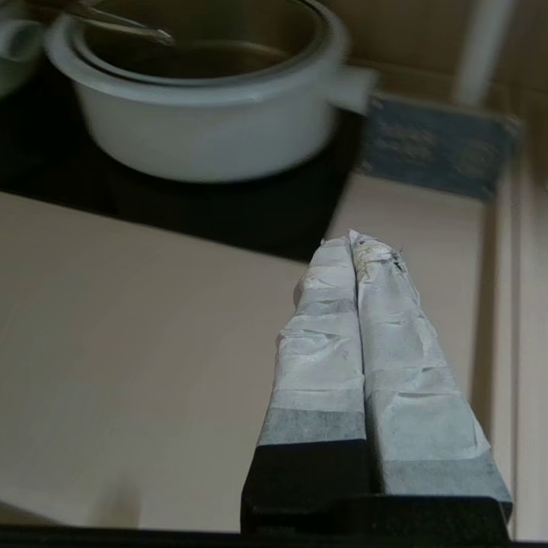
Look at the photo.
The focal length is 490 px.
1. How wide should I open the fingers to get around the handle at (353, 84)? Give it in centimetres. Answer in a sentence.
The real width of the handle at (353, 84) is roughly 4.3 cm.
